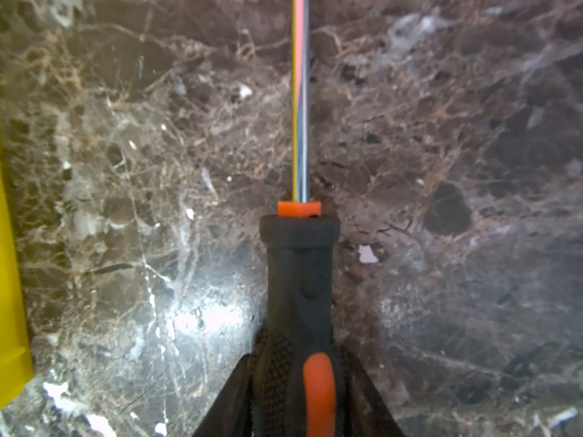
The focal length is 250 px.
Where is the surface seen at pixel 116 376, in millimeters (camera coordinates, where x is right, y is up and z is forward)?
(-75, -63, 105)

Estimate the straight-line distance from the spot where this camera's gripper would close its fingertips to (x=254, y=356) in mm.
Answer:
21

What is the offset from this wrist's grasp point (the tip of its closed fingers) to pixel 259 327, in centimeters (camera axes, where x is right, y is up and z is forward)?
(-1.3, 1.2, 0.2)

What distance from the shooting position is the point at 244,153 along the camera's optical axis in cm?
8.6

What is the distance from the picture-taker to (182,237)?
3.67 inches

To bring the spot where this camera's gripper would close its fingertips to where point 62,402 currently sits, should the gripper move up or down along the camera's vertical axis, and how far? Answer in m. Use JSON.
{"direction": "down", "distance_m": 0.025}

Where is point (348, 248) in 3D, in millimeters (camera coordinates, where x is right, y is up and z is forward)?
(21, -10, 88)

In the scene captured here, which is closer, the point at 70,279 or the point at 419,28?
the point at 419,28

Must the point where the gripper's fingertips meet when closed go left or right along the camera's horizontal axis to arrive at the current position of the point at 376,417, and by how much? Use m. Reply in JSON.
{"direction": "right", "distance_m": 0.021}

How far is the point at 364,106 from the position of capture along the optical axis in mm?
80

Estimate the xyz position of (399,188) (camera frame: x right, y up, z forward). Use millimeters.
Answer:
(37, 9, 83)

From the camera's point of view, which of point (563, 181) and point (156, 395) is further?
point (156, 395)

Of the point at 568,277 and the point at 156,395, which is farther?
the point at 156,395

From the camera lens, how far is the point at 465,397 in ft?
0.301

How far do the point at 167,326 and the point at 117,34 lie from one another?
0.100 meters

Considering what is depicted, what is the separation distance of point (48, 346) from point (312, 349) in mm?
117

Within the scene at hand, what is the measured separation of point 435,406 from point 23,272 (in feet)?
0.566

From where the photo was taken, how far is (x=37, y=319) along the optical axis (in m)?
0.105

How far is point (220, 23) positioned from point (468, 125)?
0.086m

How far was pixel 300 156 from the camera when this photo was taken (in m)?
0.080

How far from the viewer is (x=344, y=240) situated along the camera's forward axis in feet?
0.287

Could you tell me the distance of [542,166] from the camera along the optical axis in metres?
0.077

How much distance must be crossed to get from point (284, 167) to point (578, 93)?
0.304ft

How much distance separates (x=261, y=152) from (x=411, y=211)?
5.5cm

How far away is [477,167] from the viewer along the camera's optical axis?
79 millimetres
